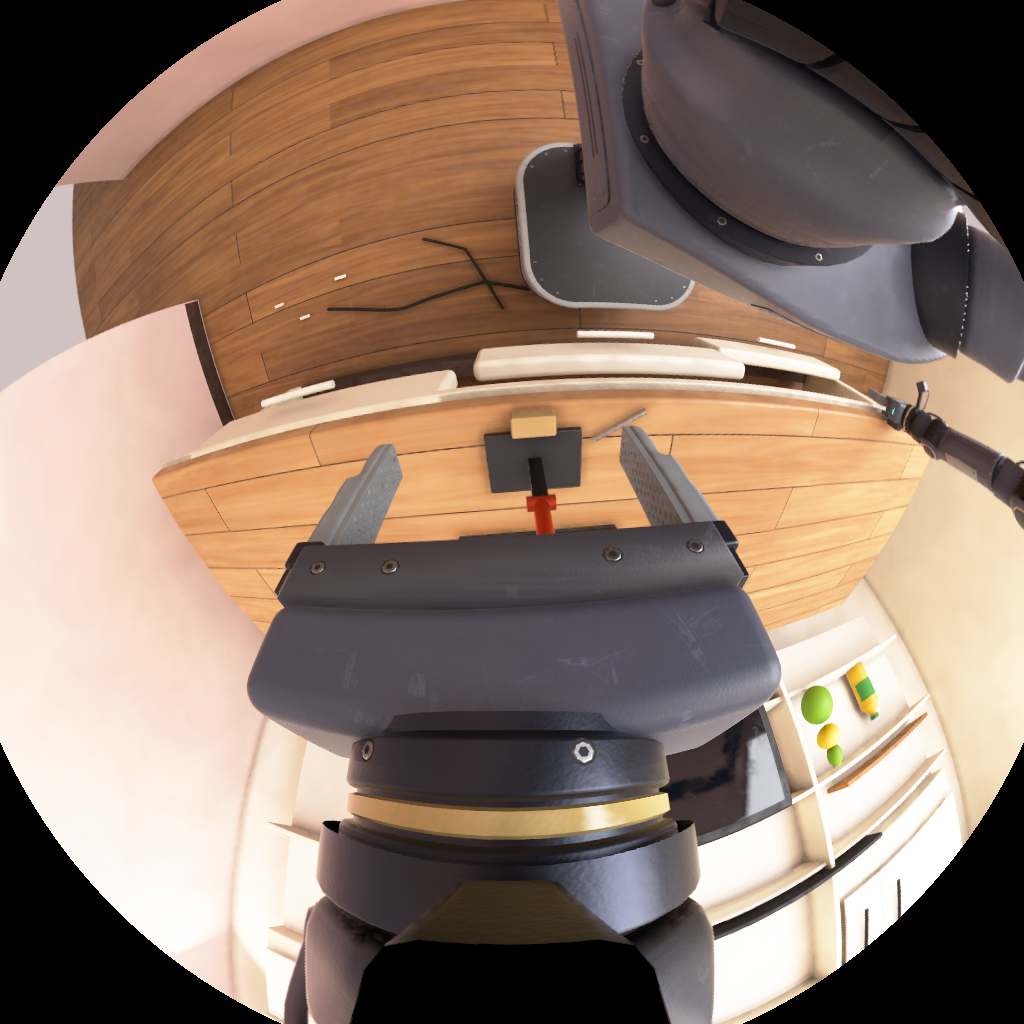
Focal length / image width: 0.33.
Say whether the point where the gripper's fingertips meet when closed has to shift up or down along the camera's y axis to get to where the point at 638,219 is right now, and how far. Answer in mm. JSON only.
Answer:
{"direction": "up", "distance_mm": 118}

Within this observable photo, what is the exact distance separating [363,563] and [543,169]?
948 millimetres

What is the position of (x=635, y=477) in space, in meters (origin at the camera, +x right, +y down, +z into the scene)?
(0.054, -0.015, 0.140)

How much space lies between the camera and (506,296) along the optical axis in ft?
3.064

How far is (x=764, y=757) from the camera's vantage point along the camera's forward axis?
19.02 inches

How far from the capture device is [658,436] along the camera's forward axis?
0.478 m

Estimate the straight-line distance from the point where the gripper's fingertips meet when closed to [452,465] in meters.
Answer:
0.357

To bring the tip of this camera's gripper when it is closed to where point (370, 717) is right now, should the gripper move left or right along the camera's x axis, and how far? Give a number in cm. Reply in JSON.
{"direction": "left", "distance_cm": 2.2}

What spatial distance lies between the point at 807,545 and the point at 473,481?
86.9cm

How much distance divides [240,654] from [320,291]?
1466mm

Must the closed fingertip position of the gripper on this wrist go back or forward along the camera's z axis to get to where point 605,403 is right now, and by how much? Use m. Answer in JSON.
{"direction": "forward", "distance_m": 0.285}

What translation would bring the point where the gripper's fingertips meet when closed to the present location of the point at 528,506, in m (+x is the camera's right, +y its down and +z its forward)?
(0.022, 0.023, 0.245)

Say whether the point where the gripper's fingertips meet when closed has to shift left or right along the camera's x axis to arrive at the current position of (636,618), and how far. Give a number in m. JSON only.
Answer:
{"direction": "right", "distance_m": 0.025}

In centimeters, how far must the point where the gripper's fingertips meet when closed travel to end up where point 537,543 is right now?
9.3

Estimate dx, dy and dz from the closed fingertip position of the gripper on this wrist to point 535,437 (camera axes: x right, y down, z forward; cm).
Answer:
(3.5, -7.4, 30.5)

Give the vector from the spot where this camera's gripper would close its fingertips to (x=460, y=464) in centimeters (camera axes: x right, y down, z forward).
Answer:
(-7.6, -4.2, 34.2)

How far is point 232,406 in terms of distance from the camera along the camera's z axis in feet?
3.536

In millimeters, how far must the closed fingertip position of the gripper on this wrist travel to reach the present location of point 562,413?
322

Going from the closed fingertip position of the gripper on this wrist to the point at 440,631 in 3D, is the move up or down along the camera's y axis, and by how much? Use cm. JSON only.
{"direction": "down", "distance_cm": 5.2}

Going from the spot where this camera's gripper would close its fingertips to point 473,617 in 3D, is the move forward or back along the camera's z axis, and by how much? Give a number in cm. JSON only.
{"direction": "back", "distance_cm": 10.0}
